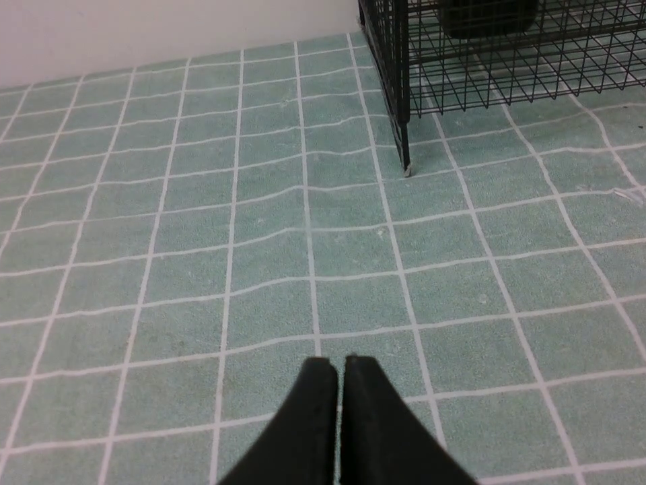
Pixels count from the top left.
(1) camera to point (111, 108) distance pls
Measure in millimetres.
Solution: About 499 mm.
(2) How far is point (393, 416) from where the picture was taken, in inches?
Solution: Looks like 3.5 in.
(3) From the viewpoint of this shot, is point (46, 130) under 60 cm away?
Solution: Yes
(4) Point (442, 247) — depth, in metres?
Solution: Point (442, 247) sits about 0.324 m away.
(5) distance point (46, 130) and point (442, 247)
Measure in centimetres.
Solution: roughly 33.6 cm
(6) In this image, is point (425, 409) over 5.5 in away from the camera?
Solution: Yes
